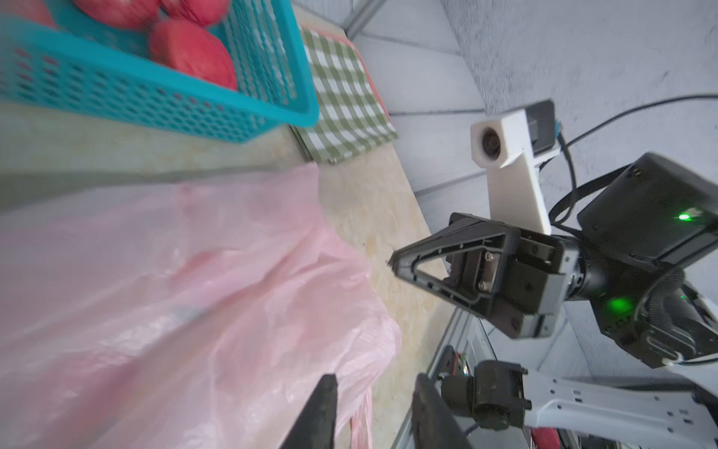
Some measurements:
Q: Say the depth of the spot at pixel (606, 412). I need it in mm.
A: It's about 334 mm away.
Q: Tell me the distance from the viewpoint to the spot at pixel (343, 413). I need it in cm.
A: Roughly 24.1 cm.
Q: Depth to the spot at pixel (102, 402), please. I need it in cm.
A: Roughly 17.3 cm from the viewpoint.
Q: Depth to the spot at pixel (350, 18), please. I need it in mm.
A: The depth is 598 mm.
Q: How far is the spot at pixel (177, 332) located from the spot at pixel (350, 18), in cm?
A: It's about 69.2 cm.
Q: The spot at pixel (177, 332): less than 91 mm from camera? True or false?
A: false
